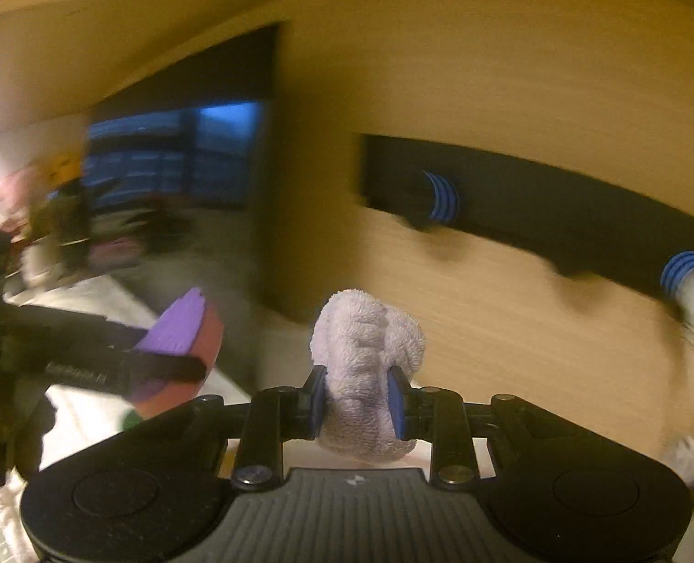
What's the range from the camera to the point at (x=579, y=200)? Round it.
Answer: Approx. 24 cm.
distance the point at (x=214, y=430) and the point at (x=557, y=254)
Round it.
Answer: Approx. 31 cm.
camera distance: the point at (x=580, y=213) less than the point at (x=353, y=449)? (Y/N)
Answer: N.
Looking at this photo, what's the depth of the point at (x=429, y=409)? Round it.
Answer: Approx. 9 cm.
